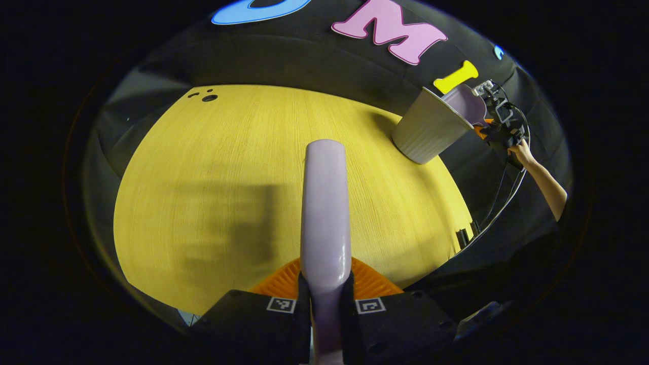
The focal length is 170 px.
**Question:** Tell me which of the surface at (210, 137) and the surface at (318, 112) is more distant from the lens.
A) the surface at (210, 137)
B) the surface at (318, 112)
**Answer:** B

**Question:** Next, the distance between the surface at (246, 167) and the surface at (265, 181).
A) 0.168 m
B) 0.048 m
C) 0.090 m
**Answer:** B

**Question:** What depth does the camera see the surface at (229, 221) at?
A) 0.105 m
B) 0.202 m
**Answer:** B

